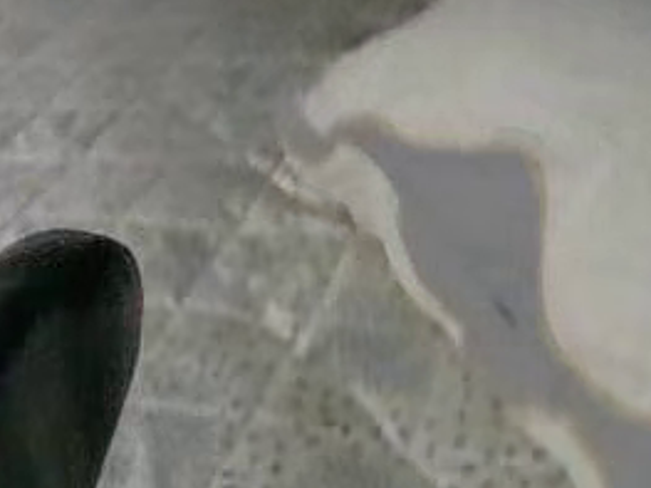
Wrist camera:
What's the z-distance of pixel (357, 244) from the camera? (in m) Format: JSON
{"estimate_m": 0.731}
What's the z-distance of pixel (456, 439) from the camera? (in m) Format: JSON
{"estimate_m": 0.572}
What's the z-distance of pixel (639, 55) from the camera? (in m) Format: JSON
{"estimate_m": 0.542}
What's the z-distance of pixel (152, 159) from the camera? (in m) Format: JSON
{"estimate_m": 0.865}
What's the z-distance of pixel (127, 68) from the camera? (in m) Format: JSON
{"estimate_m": 1.016}
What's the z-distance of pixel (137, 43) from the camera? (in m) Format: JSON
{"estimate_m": 1.061}
